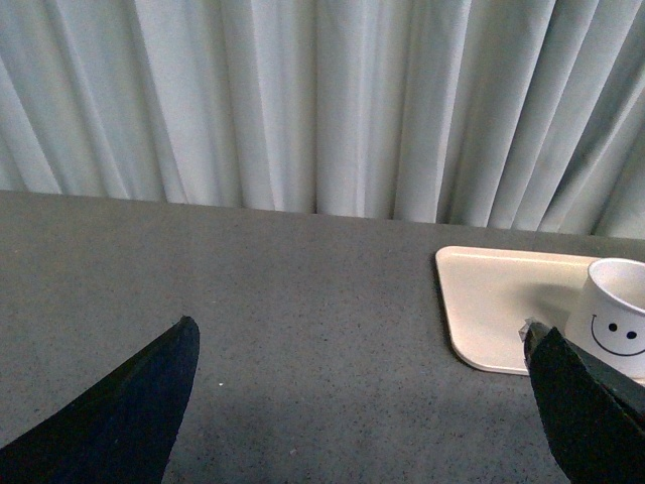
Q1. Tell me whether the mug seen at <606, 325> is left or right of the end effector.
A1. right

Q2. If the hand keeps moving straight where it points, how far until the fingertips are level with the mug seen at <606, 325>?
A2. 20.6 cm

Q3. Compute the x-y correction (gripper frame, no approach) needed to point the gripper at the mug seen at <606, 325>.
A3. right 25.5 cm, then down 17.8 cm

